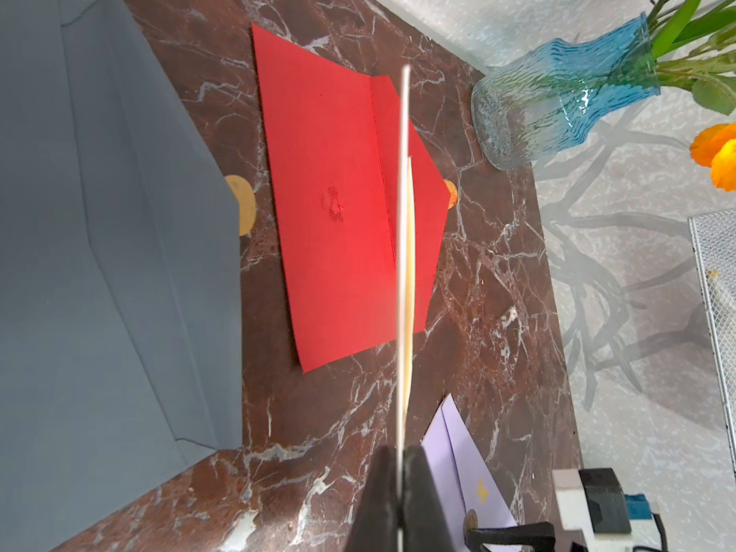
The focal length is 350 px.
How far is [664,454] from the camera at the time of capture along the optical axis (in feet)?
1.855

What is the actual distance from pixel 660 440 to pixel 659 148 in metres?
0.469

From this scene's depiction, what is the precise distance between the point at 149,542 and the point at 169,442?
40mm

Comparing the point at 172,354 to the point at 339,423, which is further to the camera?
the point at 339,423

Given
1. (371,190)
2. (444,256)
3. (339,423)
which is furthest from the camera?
(444,256)

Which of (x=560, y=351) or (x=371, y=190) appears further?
(x=560, y=351)

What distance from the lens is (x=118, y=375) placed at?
17.2 centimetres

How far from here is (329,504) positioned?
0.240 meters

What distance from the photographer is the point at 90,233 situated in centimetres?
17.1

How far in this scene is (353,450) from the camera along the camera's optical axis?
0.258 meters

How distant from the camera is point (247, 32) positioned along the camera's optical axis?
0.239 metres

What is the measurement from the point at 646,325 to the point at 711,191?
0.223 metres

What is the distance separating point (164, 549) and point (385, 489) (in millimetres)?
161

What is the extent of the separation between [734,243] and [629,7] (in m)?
0.361

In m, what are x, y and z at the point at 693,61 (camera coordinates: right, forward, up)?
(0.325, 0.311, 0.200)

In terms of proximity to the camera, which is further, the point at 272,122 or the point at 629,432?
the point at 629,432

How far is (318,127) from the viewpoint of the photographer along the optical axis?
0.880 feet

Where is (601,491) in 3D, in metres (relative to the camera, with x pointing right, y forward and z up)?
(0.169, 0.239, -0.145)

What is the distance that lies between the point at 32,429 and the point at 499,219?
0.470 metres

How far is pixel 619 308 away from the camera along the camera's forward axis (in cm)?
59.1

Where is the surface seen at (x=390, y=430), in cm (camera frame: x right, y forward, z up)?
(2.0, 28.5, -11.7)

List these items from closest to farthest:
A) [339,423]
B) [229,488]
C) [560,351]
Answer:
[229,488] → [339,423] → [560,351]

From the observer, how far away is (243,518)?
0.666 feet
